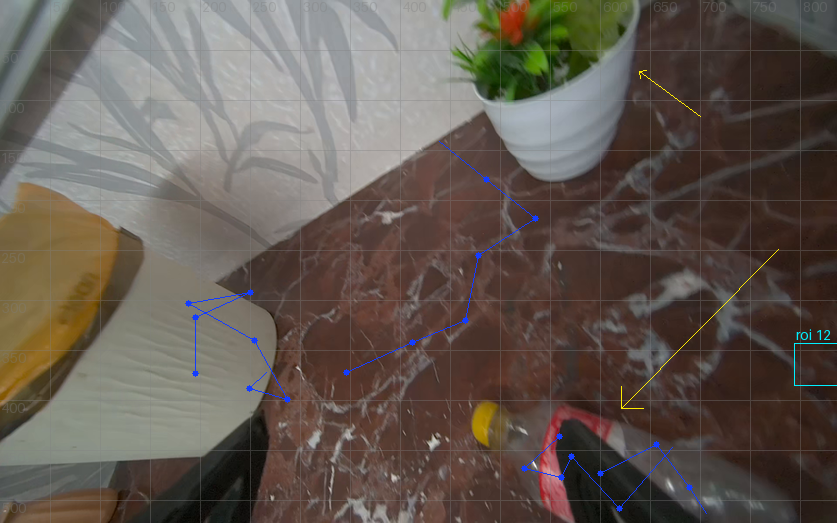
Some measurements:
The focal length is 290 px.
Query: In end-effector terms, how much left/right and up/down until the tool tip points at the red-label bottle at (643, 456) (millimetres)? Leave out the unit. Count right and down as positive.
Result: 128, 70
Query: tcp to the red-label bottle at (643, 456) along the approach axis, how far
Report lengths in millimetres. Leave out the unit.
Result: 34
